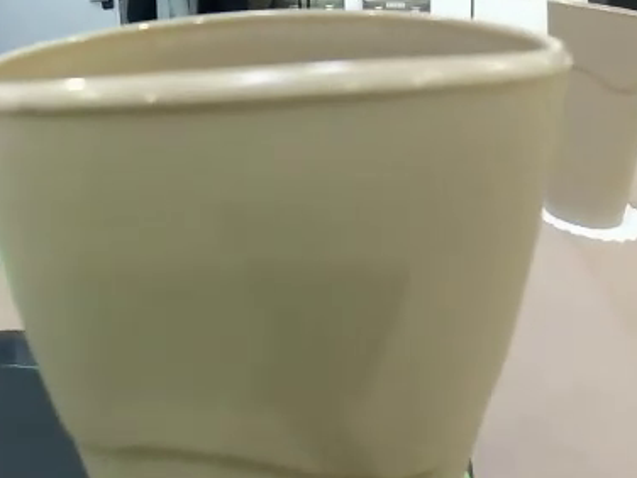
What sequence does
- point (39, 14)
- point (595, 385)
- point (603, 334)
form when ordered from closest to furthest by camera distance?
point (595, 385)
point (603, 334)
point (39, 14)

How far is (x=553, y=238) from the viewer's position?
401mm

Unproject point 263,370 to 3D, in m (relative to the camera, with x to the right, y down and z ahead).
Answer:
(-0.006, 0.013, 0.061)

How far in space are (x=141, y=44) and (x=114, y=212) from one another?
2.29 inches

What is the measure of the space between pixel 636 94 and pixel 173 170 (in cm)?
40.2

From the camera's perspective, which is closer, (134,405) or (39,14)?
(134,405)

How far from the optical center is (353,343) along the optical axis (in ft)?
0.20

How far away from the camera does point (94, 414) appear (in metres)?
0.07

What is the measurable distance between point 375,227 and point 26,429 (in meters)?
0.23

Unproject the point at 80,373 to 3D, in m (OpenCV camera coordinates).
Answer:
(-0.028, 0.015, 0.066)

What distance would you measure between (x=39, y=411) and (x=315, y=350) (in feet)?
0.73

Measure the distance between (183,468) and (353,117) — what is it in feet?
0.16

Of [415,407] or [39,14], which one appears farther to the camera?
[39,14]

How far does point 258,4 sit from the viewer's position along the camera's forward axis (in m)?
3.48

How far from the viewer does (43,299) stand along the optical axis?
62 millimetres

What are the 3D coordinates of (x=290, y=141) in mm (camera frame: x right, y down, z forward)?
(-2, -8, 49)

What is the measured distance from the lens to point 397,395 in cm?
6.6

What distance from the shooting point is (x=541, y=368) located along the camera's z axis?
27.2 cm

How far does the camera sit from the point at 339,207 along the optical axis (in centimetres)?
5.2

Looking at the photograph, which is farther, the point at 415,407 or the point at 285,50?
the point at 285,50

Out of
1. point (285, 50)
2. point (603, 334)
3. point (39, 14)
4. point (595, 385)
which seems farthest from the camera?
point (39, 14)

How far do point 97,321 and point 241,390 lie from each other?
1.7 cm

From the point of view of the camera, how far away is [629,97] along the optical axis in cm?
36.8
